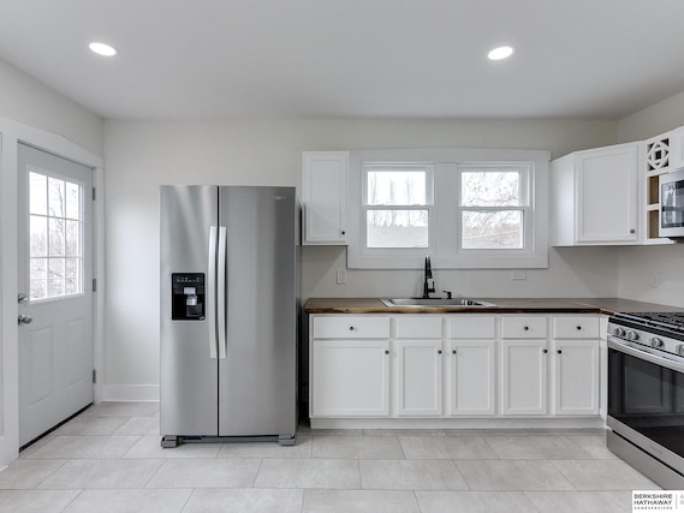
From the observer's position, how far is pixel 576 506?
2035 mm

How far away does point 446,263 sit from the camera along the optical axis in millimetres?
3424

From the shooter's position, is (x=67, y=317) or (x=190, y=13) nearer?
(x=190, y=13)

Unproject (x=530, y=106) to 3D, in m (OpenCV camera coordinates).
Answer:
(1.50, -1.20, 3.13)

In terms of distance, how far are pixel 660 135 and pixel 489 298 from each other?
1.70 meters

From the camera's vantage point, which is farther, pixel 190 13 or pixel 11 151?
pixel 11 151

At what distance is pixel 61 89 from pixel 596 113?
4200mm

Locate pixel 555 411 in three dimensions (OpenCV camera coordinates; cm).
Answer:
(156, 113, 286)

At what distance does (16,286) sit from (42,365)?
2.18 feet

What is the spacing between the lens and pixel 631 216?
291cm

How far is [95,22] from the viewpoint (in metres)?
1.97

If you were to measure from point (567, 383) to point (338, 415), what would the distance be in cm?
169

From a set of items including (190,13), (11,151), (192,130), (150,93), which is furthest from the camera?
(192,130)

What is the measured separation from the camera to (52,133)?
8.98 feet

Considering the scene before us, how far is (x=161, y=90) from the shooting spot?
2778 millimetres

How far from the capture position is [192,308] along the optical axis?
260 cm

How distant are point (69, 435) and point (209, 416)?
1.10 m

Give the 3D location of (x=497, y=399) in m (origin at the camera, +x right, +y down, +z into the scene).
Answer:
(1.13, 1.05, 2.87)

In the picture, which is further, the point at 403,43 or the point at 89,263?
the point at 89,263

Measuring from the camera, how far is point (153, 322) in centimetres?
339

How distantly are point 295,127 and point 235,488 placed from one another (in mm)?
2724

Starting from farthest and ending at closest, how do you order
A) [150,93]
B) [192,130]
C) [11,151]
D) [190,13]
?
[192,130] → [150,93] → [11,151] → [190,13]

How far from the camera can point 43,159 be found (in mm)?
2701
